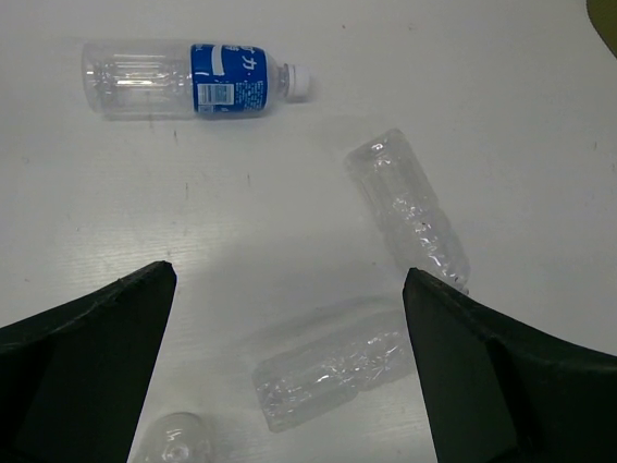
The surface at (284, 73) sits 0.42 metres from the camera.
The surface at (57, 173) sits 0.41 metres from the camera.
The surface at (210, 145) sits 0.44 metres from the camera.
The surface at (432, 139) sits 0.49 metres from the camera.
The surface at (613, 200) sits 0.53 metres from the camera.
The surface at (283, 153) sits 0.45 metres from the camera.
